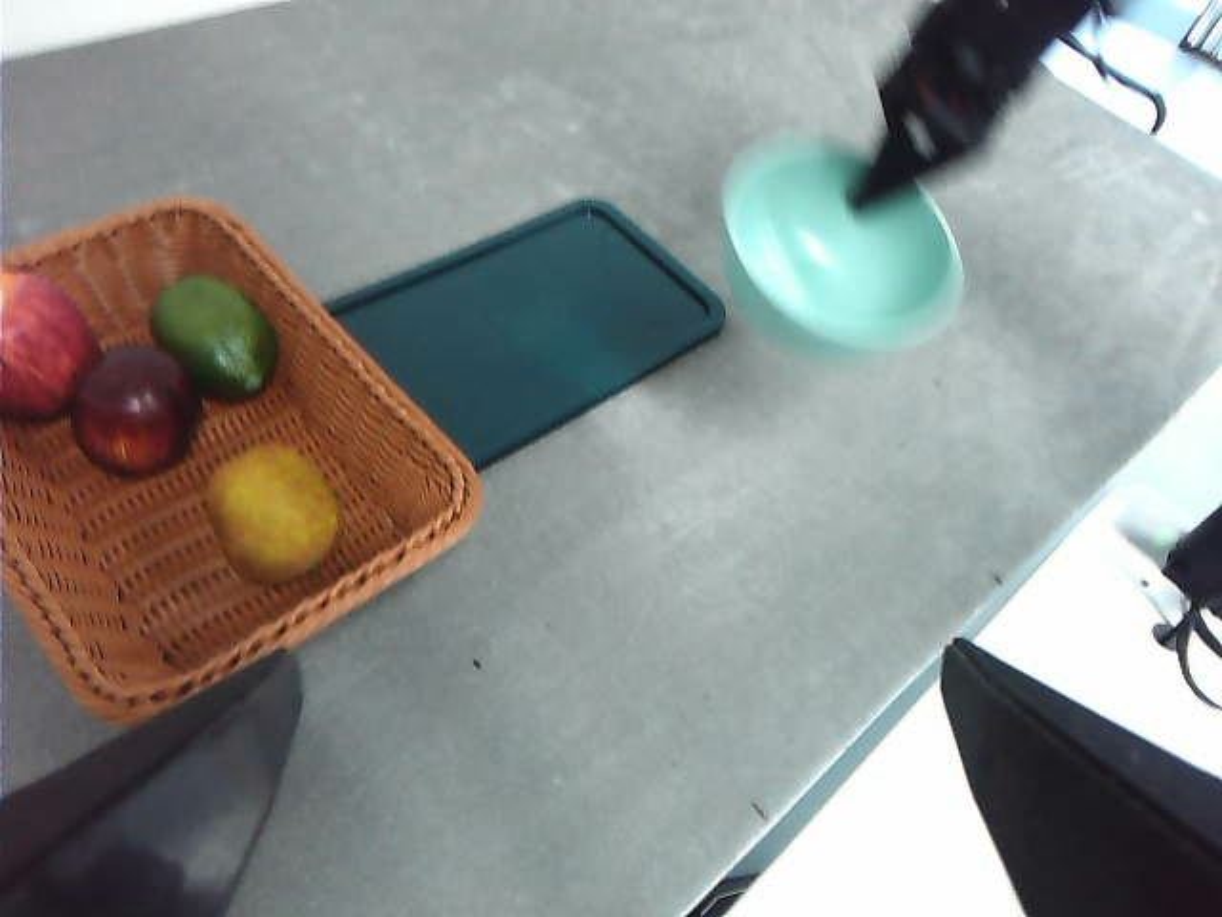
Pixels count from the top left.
Suppose the red fruit at (39, 342) is dragged straight away from the golden fruit. Which way does it move in the camera's view, left or right?
Answer:
Left
Cropping slivers off the image's lower edge, which object is lost sooner, the golden fruit or the green fruit at (212, 335)?
Answer:
The golden fruit
From which side should air be blown at the golden fruit to move it away from the photo's middle, left or right?
Answer:
Right
